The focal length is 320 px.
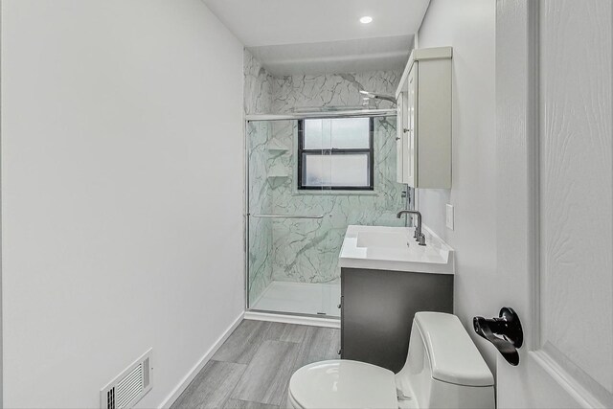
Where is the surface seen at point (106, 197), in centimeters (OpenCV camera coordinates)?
(-83, -3, 134)

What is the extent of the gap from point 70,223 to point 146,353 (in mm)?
789

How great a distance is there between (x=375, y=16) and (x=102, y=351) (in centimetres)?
258

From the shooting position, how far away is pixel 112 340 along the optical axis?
1.38m

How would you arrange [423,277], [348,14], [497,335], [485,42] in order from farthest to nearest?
[348,14], [423,277], [485,42], [497,335]

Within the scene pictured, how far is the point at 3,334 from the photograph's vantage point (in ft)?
3.14

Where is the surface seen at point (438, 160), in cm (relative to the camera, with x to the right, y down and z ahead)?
(67, -22, 164)

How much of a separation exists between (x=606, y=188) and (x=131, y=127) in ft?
5.32

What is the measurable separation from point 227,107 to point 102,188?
1412 mm

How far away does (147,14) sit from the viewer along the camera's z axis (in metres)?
1.58

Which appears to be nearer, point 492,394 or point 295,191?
point 492,394

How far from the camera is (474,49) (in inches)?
51.1

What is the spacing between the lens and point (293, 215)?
3.11m

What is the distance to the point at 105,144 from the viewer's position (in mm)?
1327

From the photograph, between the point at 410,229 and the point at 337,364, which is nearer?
the point at 337,364

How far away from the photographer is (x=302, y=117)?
2920 millimetres

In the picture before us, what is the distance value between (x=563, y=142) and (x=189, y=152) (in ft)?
6.16

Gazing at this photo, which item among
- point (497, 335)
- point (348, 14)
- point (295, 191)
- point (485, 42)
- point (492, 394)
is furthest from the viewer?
point (295, 191)

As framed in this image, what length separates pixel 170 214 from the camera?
5.92ft

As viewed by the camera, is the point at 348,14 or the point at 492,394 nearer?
the point at 492,394

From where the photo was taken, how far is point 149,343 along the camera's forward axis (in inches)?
64.2

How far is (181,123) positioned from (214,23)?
35.7 inches

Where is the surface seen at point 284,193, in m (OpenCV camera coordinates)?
(-0.21, -0.11, 3.15)
